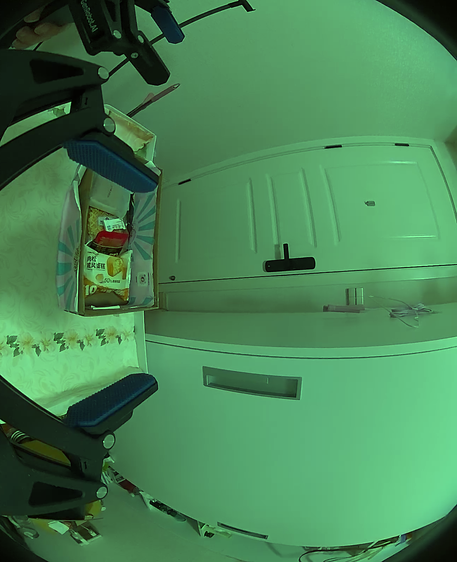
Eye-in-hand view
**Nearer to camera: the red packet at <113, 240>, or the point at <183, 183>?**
red packet at <113, 240>

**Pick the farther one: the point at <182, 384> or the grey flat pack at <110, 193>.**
point at <182, 384>

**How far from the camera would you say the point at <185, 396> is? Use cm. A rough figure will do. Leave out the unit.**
44

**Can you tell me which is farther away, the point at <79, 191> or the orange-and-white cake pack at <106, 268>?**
orange-and-white cake pack at <106, 268>

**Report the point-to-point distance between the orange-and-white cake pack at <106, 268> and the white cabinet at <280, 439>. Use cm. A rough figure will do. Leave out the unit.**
47

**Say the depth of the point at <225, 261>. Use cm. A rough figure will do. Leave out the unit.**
130

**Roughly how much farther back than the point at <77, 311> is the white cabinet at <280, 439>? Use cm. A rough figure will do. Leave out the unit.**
5

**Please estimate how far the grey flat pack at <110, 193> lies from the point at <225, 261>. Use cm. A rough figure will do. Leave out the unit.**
97

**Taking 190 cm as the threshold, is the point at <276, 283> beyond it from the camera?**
no

